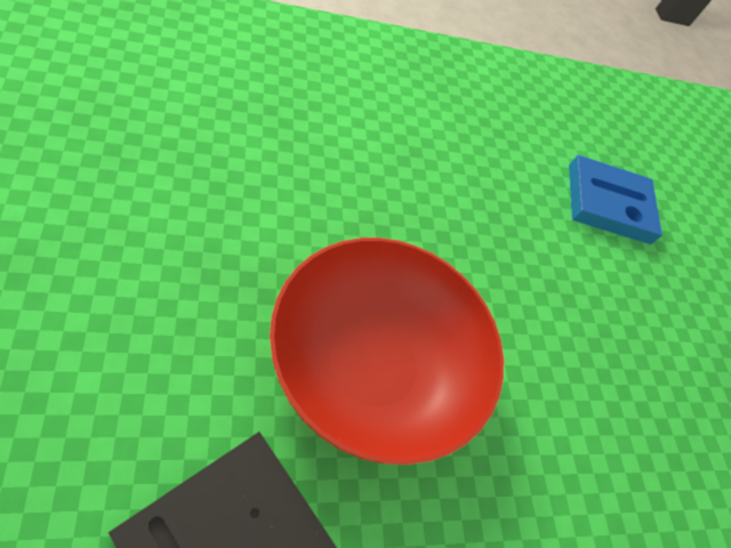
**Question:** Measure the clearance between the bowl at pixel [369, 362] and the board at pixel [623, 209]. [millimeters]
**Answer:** 200 mm

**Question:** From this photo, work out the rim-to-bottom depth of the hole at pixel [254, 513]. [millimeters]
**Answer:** 3 mm

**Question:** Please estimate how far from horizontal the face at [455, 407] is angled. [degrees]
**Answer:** 44 deg

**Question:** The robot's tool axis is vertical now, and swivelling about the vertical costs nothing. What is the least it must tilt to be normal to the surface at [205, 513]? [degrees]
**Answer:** 0 deg

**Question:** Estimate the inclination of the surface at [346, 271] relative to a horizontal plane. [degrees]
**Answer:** 52 deg

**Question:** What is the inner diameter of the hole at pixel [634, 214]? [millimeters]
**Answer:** 21 mm

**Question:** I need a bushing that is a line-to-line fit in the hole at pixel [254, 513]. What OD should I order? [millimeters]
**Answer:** 6 mm

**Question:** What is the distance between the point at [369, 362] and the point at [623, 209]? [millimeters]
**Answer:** 334 mm

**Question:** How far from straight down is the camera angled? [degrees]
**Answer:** 34 deg

